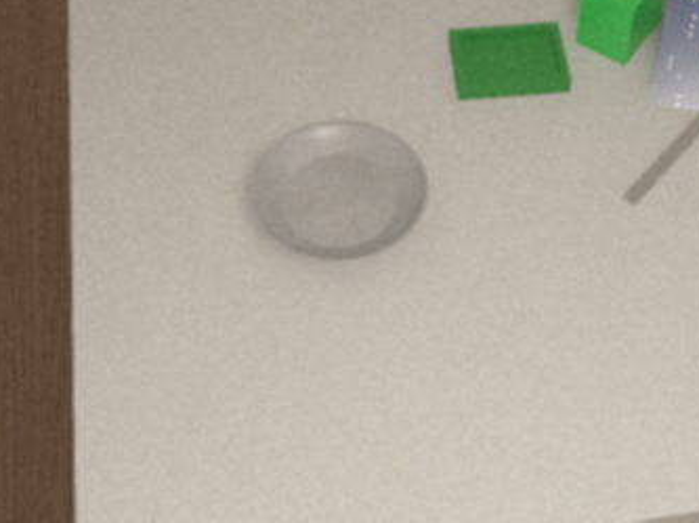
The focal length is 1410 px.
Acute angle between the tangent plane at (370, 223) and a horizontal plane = 1°
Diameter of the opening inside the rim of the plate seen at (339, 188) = 139 mm
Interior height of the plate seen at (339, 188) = 15 mm
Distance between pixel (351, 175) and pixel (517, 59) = 191 mm
